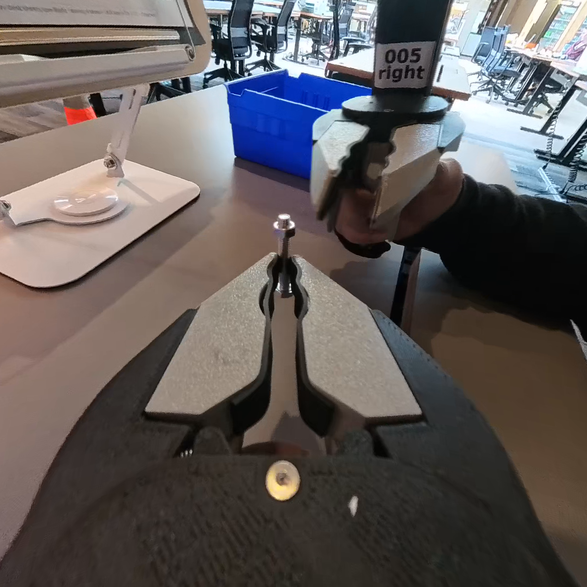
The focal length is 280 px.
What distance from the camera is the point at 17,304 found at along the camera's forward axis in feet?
0.734

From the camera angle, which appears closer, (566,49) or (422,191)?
(422,191)

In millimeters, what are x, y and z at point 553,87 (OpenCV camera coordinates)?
(3759, -2997, 4093)

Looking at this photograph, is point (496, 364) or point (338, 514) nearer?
point (338, 514)

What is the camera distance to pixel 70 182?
13.44 inches

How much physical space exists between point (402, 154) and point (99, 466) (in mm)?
168

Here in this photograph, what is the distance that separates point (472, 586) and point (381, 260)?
31.1 centimetres

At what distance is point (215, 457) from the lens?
54 millimetres

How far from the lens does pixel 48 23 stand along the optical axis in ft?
0.578

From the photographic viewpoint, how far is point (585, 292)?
255mm

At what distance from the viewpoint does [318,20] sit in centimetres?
473.0

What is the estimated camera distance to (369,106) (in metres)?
0.197

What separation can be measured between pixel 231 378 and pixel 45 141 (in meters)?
0.556

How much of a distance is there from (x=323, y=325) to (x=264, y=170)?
41.8 centimetres

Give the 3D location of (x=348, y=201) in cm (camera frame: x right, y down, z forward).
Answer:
(4.3, -7.3, 22.1)

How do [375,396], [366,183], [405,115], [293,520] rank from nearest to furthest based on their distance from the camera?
[293,520], [375,396], [405,115], [366,183]

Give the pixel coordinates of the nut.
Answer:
(283,234)

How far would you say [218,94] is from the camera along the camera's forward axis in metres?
0.702
